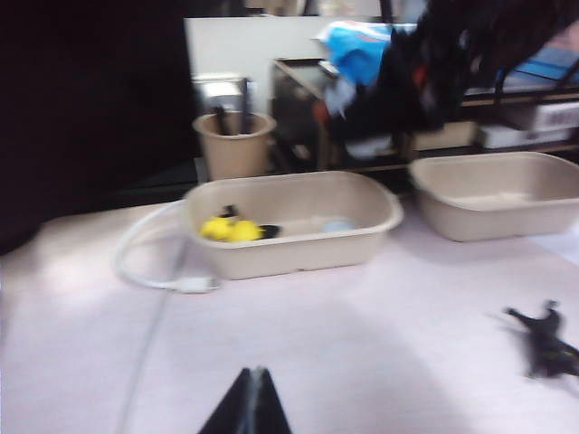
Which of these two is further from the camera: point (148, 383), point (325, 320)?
point (325, 320)
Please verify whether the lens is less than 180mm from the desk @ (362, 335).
Nope
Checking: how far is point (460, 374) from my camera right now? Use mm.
270
